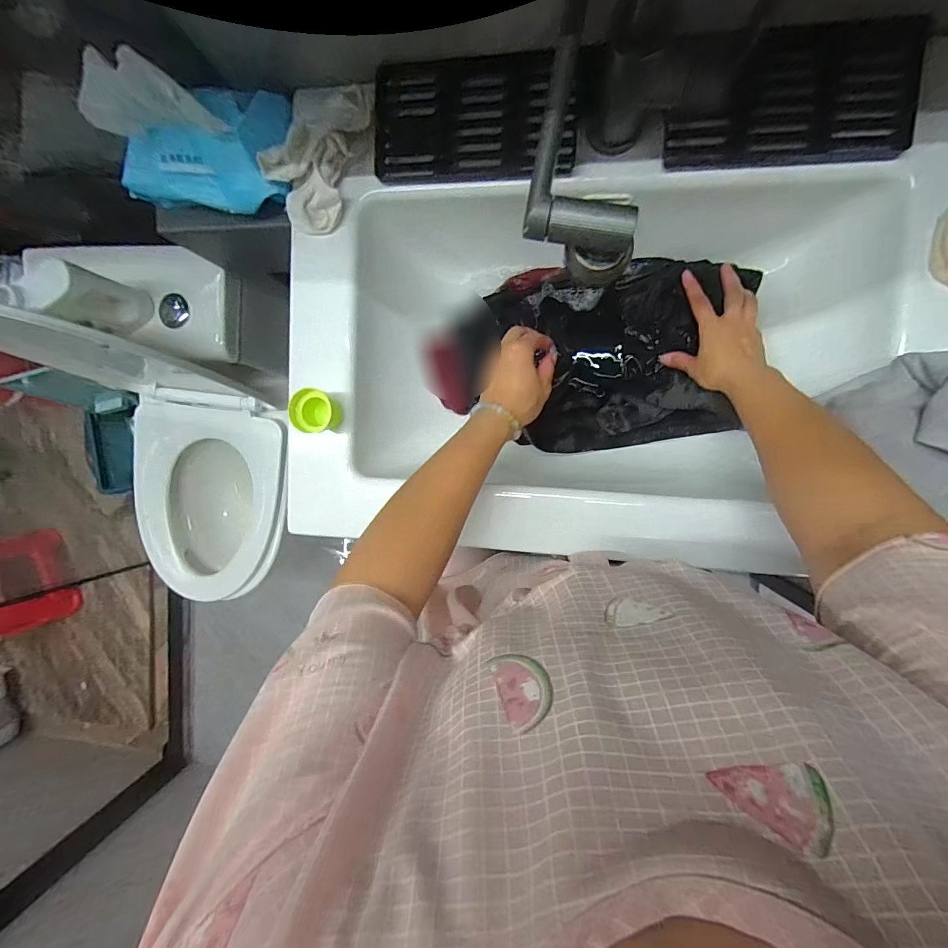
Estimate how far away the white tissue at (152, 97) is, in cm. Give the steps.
Opposite edges: (81, 115), (210, 112)
Real span ≈ 12.0 cm
Apparent span = √((210 − 81)² + (115 − 112)²) = 129 px
Focal length ≈ 420 px
Depth = focal length × real span / apparent span = 420 × 12.0 / 129 = 39.1 cm
